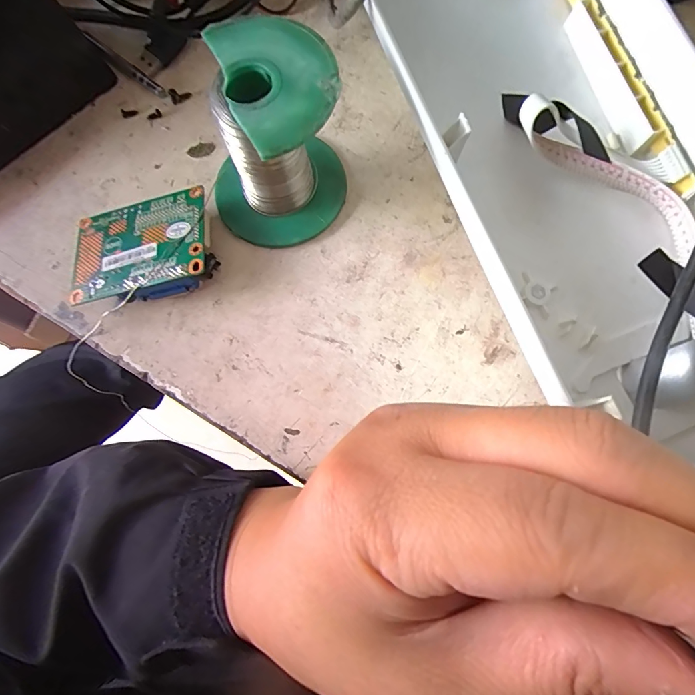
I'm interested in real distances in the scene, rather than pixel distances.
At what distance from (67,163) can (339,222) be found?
0.505 feet

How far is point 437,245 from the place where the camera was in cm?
21.1

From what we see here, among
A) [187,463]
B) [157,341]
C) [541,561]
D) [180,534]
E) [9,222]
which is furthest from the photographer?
[9,222]

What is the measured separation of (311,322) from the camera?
0.203 m

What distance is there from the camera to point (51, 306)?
0.206m

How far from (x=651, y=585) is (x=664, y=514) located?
1.5cm

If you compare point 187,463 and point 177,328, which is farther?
point 177,328

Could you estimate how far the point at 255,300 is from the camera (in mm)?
207

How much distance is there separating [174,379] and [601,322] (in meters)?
0.192

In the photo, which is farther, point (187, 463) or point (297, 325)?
point (297, 325)

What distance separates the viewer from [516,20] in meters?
0.195

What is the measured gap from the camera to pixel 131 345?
20.2 centimetres

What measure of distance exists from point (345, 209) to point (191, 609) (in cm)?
18.5

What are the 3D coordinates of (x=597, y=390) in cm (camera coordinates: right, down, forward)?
(10.0, 1.7, 16.4)

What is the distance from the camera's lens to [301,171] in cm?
19.8

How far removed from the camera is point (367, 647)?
0.089 m

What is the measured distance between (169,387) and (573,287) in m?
0.188

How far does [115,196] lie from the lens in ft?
0.739

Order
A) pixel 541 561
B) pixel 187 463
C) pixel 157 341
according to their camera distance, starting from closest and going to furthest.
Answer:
pixel 541 561, pixel 187 463, pixel 157 341

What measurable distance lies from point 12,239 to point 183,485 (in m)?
0.167

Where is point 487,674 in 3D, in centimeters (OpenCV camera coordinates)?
(2.9, 6.8, 8.6)

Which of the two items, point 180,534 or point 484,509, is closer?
point 484,509

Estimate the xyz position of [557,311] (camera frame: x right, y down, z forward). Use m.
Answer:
(0.087, -0.015, 0.171)
